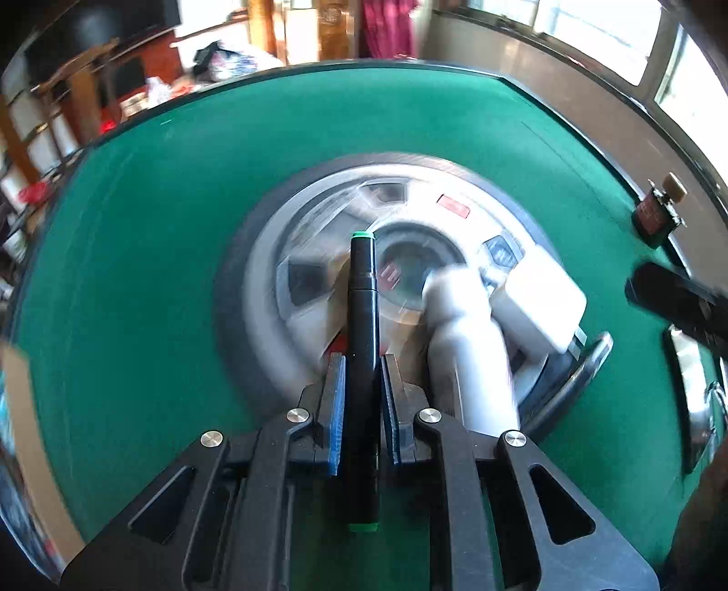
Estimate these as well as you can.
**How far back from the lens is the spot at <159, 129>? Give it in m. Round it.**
roughly 0.26 meters

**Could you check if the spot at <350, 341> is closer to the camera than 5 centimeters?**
no

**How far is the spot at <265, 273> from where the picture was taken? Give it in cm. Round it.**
roughly 15 centimeters

